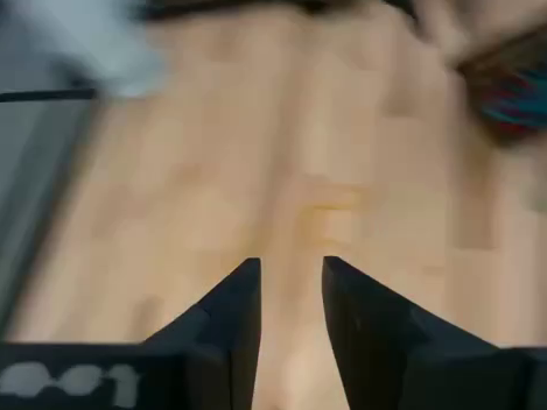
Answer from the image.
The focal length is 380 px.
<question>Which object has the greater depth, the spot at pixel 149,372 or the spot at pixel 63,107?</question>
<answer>the spot at pixel 63,107</answer>
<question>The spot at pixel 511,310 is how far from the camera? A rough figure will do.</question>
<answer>339 mm</answer>
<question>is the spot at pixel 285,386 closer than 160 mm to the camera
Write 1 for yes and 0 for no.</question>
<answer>0</answer>
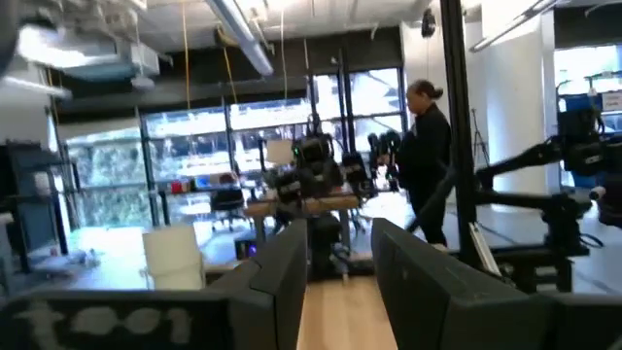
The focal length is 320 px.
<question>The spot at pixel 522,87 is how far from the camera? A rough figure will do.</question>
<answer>3935 mm</answer>
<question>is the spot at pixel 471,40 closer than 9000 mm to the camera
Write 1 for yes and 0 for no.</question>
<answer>1</answer>
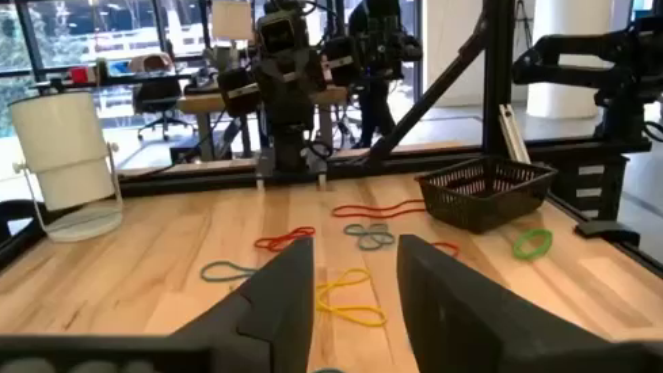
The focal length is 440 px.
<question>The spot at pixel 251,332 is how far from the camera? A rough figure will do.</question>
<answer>62 mm</answer>
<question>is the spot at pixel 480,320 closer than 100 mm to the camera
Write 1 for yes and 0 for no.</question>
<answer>1</answer>
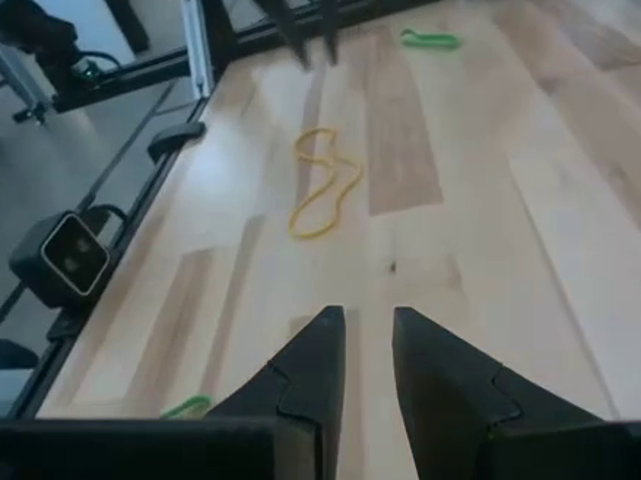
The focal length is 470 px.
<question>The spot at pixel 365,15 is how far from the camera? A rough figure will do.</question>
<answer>599 mm</answer>
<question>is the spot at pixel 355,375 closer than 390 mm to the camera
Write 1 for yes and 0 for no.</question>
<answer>1</answer>
